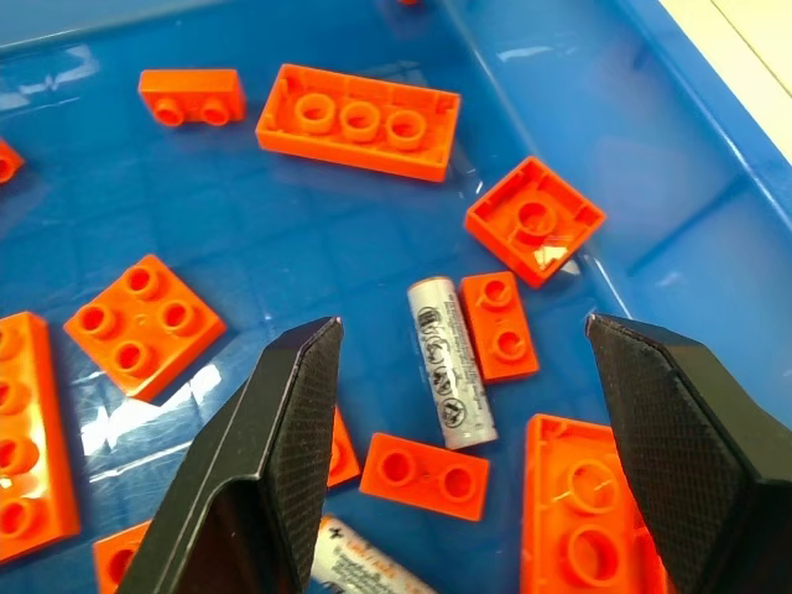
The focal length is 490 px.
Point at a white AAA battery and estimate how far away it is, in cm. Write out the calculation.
Pixel: (454, 380)
Edge pixels: (429, 278), (472, 444)
Apparent size = sqrt((472 - 429)**2 + (444 - 278)**2) = 171 px
Real size ~ 4.9 cm
Depth = focal length * real size / apparent size = 490 * 4.9 / 171 = 14.0 cm
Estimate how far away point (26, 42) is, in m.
0.185
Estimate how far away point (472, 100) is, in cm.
18.6
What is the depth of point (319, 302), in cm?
15.2
